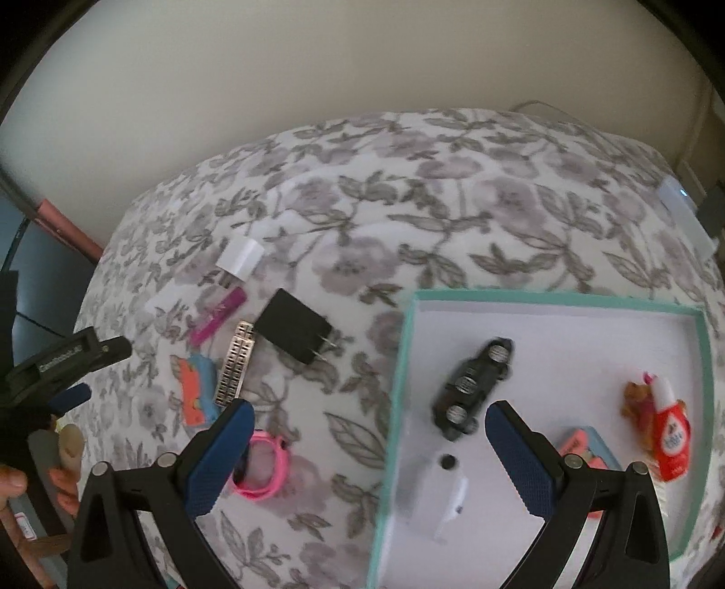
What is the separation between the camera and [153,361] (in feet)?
0.920

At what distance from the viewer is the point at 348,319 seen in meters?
0.230

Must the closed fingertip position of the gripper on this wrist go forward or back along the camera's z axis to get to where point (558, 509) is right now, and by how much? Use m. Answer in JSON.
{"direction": "back", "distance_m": 0.085}

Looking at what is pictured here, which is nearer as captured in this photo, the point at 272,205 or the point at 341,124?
the point at 272,205

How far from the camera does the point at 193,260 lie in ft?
0.982

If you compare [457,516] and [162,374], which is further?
[162,374]

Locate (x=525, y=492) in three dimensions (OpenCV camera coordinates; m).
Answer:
(0.051, 0.056, 0.067)

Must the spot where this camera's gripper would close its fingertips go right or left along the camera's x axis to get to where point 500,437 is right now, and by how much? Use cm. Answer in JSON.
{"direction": "right", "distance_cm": 4.9}

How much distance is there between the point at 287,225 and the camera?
0.281m

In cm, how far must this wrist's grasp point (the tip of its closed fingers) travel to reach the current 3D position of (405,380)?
5.7

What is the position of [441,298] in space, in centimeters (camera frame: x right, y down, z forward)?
(5.2, -1.5, 19.2)

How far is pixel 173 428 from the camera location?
23.7 centimetres

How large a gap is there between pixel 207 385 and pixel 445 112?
0.457 metres

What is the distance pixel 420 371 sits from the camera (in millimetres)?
197

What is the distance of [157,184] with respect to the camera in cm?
54.1

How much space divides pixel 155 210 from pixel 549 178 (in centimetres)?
71.7

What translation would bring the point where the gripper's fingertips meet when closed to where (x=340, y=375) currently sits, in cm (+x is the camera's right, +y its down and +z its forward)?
(-2.3, 0.7, 8.6)

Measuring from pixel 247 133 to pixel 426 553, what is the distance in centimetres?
66.1

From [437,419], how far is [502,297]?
0.308 feet

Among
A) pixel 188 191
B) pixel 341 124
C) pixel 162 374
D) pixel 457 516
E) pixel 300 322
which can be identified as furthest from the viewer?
pixel 188 191

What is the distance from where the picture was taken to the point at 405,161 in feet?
0.936

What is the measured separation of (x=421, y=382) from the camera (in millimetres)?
194

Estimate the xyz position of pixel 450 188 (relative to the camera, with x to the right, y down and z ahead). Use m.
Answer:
(0.083, -0.131, 0.251)

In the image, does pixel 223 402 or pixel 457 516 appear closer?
pixel 457 516

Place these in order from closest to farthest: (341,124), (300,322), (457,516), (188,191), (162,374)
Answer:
1. (457,516)
2. (300,322)
3. (162,374)
4. (341,124)
5. (188,191)

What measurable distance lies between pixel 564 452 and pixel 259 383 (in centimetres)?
24.4

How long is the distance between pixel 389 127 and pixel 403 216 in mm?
183
